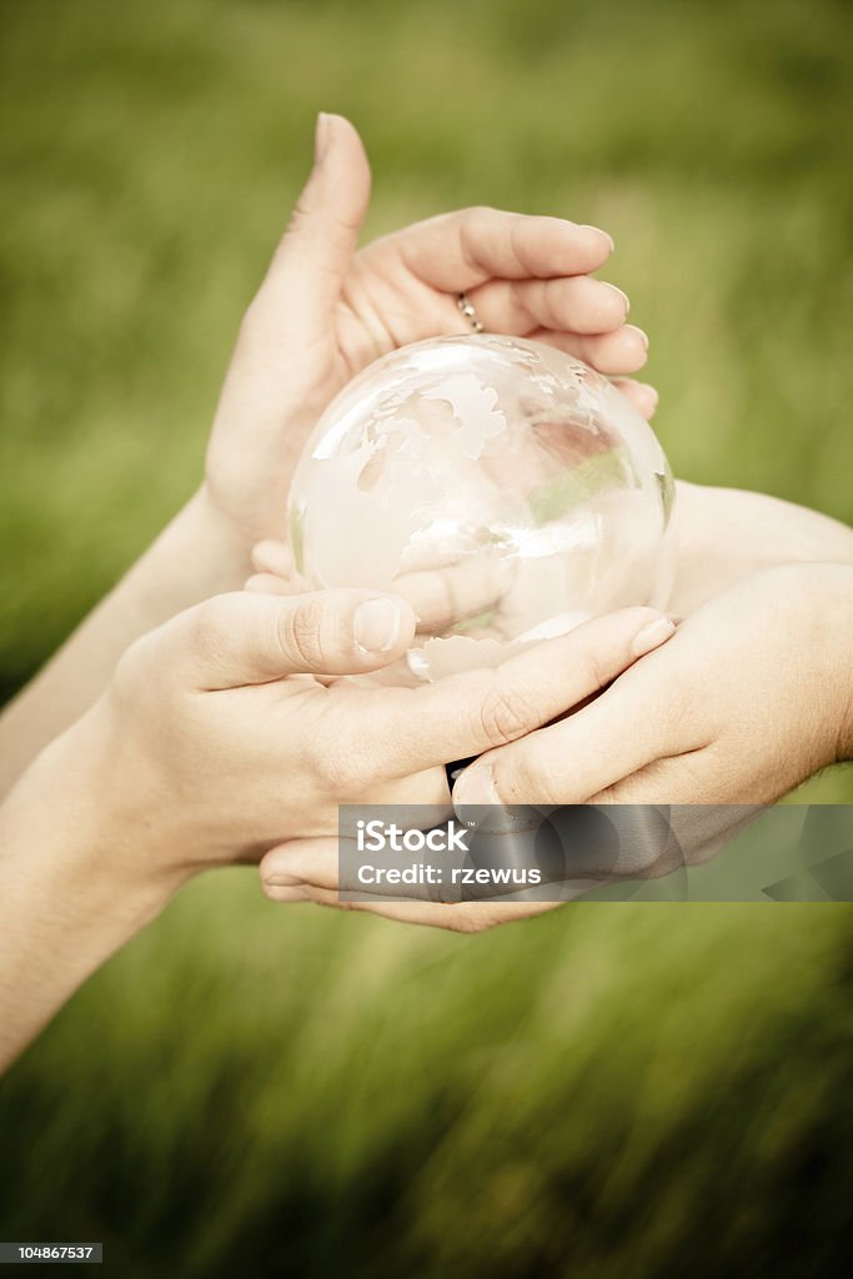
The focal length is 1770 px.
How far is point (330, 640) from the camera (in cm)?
42.7
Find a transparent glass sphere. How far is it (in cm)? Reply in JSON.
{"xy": [485, 495], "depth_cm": 44.9}
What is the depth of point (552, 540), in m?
0.45
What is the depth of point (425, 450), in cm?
45.3
